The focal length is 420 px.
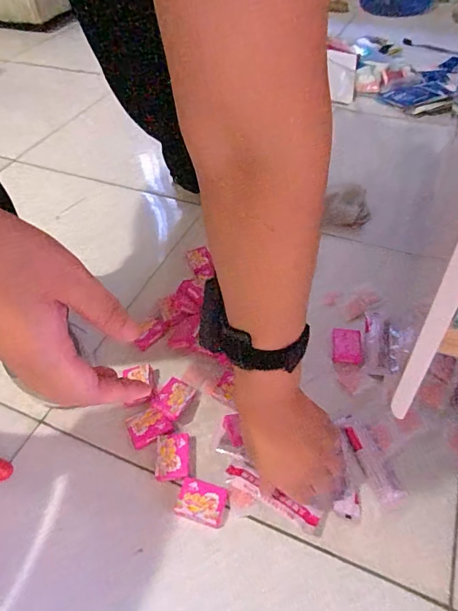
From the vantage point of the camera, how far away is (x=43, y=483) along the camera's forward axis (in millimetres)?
511

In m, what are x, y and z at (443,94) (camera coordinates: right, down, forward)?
(0.582, -0.572, 1.141)

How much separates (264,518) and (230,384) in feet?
0.524

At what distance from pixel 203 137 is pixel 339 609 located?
1.465 ft

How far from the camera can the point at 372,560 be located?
437 millimetres

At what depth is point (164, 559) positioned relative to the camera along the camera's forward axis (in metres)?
0.449

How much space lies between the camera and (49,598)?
1.435 feet

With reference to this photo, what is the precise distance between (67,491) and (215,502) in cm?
18.4

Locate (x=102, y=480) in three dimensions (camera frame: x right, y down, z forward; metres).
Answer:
(-0.153, 0.211, 0.508)

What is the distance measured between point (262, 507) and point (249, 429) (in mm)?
136

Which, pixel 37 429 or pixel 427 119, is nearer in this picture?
pixel 37 429

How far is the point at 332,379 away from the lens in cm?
59.0

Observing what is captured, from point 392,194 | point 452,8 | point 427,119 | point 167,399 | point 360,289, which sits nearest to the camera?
point 167,399

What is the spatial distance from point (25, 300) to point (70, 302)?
0.074 feet

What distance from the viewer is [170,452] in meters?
0.498

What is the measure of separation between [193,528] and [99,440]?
16.1cm

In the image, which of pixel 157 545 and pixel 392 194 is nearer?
pixel 157 545

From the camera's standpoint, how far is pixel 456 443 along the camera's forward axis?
1.687 ft

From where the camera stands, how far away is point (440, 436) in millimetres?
522

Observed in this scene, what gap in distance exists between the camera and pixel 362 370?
1.907 feet

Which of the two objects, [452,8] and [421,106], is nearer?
[421,106]

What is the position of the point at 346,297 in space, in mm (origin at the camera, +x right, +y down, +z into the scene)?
(187, -12, 673)

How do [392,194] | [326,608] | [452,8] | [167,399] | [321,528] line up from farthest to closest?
[452,8], [392,194], [167,399], [321,528], [326,608]
